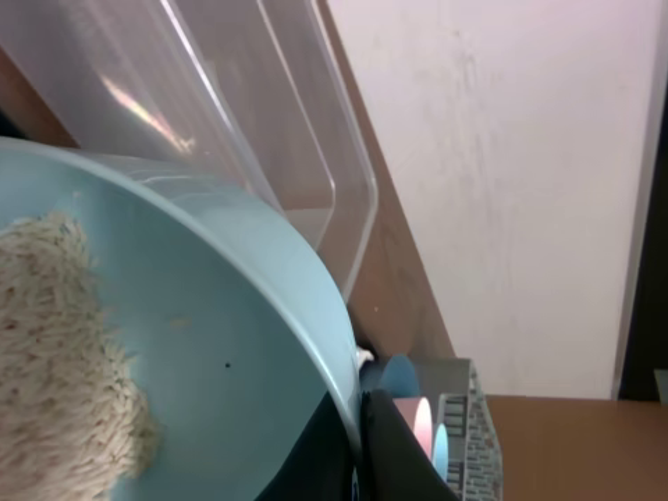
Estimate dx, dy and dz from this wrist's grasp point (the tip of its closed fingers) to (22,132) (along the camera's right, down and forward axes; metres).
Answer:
(-0.145, -0.088, 0.116)

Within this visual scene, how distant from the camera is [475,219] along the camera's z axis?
2.469ft

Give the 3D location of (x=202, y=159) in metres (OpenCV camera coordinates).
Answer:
(-0.092, -0.064, 0.320)

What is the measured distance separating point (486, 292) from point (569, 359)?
1.029ft

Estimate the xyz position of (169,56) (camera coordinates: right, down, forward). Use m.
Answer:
(-0.107, -0.127, 0.298)

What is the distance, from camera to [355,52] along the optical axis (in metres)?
0.58

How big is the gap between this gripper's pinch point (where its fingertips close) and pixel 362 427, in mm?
19

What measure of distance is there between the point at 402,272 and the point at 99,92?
0.56 m

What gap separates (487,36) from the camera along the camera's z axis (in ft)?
1.72

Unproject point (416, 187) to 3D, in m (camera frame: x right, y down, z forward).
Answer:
(0.135, -0.102, 0.727)

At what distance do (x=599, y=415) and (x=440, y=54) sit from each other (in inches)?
39.44

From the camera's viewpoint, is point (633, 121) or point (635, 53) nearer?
point (635, 53)

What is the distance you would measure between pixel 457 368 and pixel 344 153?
0.48 m

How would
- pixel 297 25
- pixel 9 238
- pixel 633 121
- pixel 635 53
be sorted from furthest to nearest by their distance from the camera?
pixel 633 121 → pixel 635 53 → pixel 297 25 → pixel 9 238

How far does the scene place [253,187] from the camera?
375 mm

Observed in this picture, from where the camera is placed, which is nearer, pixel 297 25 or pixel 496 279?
pixel 297 25

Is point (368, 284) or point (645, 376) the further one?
point (645, 376)

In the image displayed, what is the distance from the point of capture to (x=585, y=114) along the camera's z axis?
1.866ft

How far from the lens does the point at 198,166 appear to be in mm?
315

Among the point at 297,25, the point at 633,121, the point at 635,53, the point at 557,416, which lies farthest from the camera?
the point at 557,416

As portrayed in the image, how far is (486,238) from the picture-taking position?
782 millimetres

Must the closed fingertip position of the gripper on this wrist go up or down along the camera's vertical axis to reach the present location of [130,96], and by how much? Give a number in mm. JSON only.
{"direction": "up", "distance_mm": 123}

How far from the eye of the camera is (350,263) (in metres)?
0.31

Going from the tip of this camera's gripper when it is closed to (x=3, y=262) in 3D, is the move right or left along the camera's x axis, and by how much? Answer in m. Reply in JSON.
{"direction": "left", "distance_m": 0.088}

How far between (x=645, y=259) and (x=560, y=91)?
1.227ft

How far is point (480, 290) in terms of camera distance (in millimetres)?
898

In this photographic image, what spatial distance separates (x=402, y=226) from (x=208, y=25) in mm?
516
